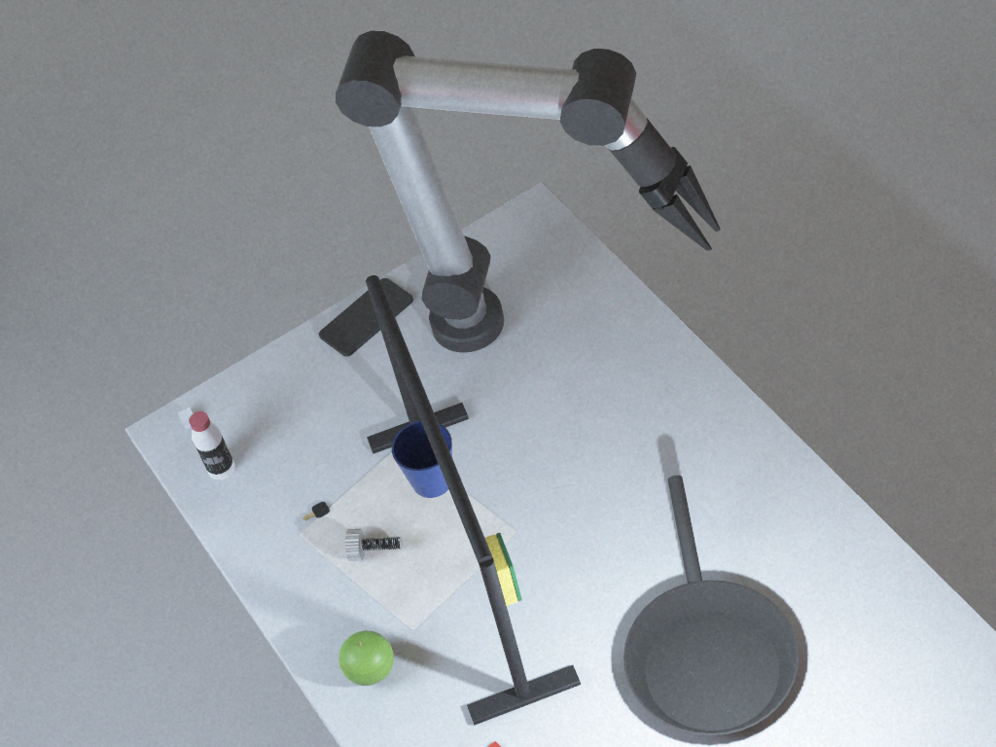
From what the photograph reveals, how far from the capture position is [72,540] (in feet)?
12.16

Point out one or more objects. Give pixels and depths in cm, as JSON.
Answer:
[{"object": "key", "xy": [318, 511], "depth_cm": 279.4}, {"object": "phone", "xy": [362, 320], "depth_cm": 300.8}]

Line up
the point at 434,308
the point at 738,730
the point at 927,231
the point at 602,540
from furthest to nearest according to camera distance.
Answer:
the point at 927,231 > the point at 434,308 > the point at 602,540 > the point at 738,730

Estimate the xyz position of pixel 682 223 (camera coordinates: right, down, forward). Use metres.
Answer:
(0.266, -0.217, 2.629)

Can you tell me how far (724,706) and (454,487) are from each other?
0.51m

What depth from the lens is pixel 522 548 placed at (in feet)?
8.88

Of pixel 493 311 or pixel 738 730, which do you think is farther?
pixel 493 311

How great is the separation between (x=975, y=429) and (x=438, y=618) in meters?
1.38

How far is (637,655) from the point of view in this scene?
2.55 metres

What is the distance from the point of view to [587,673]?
2566 millimetres

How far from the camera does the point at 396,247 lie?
4064mm

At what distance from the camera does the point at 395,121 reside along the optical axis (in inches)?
101.44

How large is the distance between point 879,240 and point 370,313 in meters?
1.35

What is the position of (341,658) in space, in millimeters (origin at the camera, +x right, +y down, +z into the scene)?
(-220, 402, 2570)

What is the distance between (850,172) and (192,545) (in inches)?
64.37

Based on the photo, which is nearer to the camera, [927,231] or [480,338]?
[480,338]

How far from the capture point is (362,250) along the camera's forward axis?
407.4 centimetres

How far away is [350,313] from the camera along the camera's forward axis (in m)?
3.02
